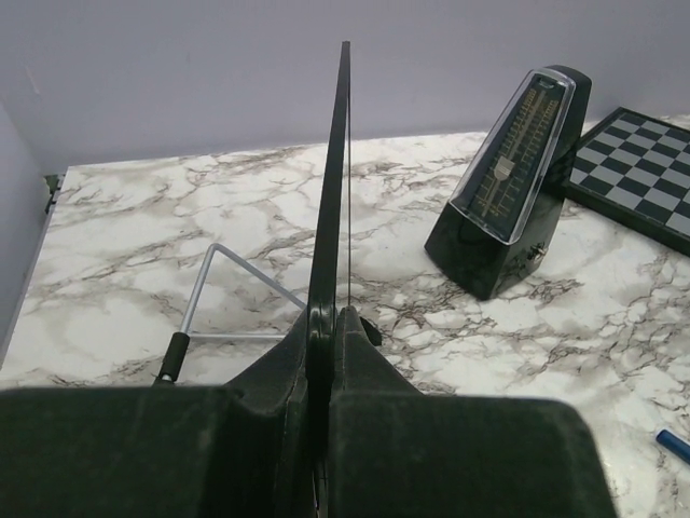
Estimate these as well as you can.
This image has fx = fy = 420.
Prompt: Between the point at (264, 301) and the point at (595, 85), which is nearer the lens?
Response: The point at (264, 301).

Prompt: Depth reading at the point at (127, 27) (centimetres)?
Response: Around 47.0 cm.

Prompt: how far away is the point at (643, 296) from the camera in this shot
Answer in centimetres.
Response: Around 44.2 cm.

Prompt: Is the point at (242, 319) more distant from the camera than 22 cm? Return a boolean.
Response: True

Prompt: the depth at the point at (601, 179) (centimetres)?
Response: Around 55.8 cm.

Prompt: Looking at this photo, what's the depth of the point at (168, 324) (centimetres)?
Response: Around 38.2 cm.

